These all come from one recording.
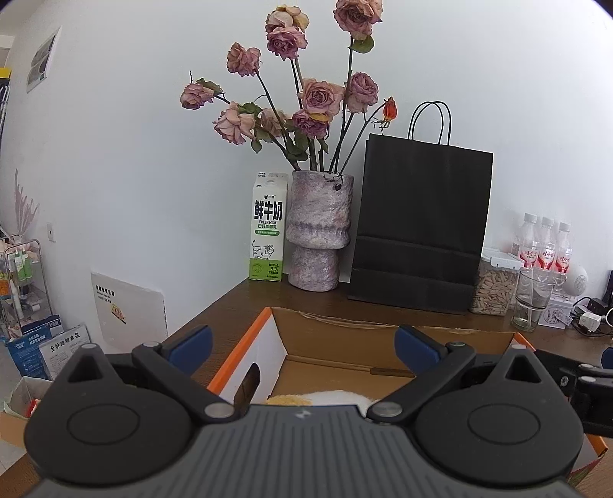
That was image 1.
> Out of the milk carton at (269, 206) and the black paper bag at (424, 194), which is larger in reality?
The black paper bag.
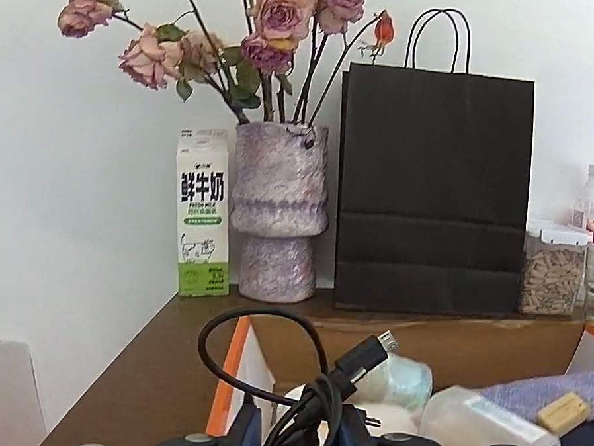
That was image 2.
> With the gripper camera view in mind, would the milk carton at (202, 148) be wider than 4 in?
No.
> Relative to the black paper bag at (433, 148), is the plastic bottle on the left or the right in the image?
Right.
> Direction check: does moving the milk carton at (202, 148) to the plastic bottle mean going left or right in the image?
Right.
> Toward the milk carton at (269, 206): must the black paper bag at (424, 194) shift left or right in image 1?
Left.
